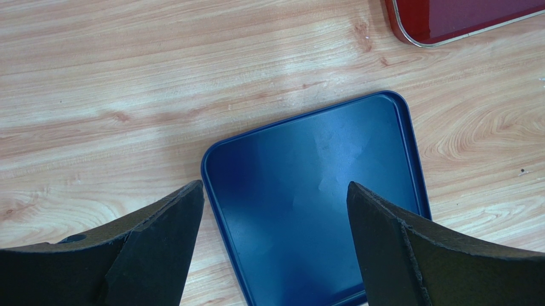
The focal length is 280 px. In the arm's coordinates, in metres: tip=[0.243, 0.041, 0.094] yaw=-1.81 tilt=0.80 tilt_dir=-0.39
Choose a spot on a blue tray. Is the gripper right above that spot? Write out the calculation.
Blue tray: pixel (281, 170)
Where the gripper would land: (259, 168)
Error right in the image ≈ 0.019 m
Error up in the image ≈ -0.002 m
Image right, in the arm's axes = (cos(yaw), sin(yaw)) = (cos(-1.81), sin(-1.81)) = (-0.237, -0.972)
Image up, in the arm's axes = (-sin(yaw), cos(yaw)) = (0.972, -0.237)
Move = error right · image right + error up · image up = 0.019 · (-0.237, -0.972) + (-0.002) · (0.972, -0.237) = (-0.006, -0.018) m
Goal = tip + move = (0.243, 0.041) + (-0.006, -0.018) = (0.237, 0.023) m
Distance to move = √((-0.006)² + (-0.018)²) = 0.019 m
Lined up (within 0.02 m)? 0.019 < 0.02, so yes
